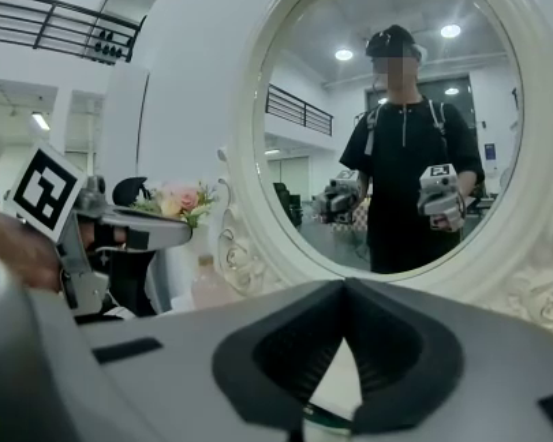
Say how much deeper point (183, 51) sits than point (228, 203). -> approximately 20.9 cm
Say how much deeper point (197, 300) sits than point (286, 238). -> approximately 6.9 cm
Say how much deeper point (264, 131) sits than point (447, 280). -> approximately 22.7 cm
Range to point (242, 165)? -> approximately 41.4 cm
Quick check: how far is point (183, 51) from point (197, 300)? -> approximately 88.1 cm
